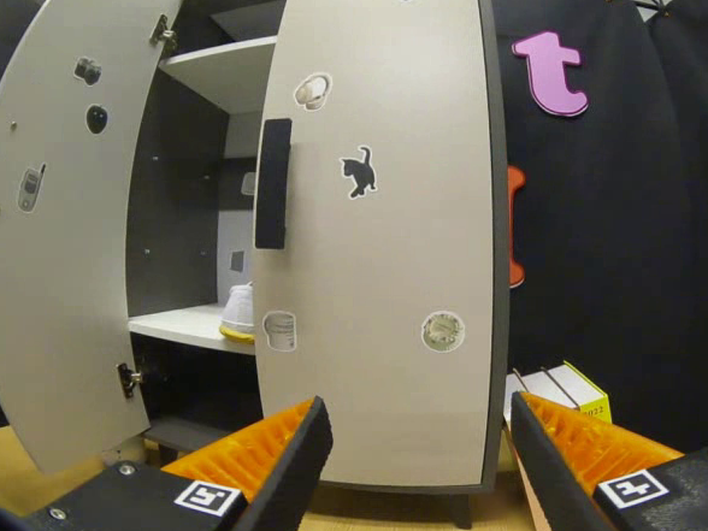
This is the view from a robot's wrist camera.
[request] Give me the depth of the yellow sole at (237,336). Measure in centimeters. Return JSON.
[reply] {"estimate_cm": 45.8}
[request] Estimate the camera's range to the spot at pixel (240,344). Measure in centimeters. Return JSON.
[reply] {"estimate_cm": 46.8}
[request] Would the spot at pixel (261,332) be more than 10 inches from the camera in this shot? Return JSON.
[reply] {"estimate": true}
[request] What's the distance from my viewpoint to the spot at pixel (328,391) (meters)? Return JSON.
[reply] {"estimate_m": 0.403}
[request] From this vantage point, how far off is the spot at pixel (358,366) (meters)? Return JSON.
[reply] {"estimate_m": 0.393}
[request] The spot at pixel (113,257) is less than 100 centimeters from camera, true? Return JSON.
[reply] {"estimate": true}
